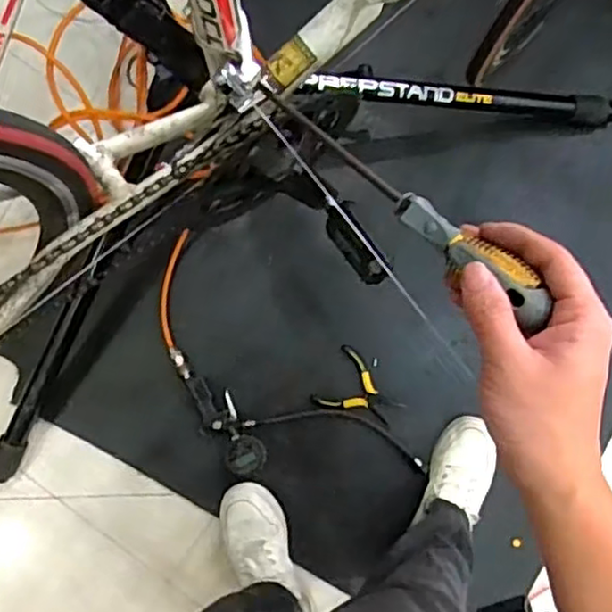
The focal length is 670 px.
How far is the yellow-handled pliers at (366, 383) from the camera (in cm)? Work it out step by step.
Opposite edges: (310, 398), (403, 407)
Real size across the view ≈ 16.5 cm
Apparent size = √((403 - 310)² + (407 - 398)²) = 93 px
Depth = focal length · real size / apparent size = 670 · 16.5 / 93 = 118.9 cm
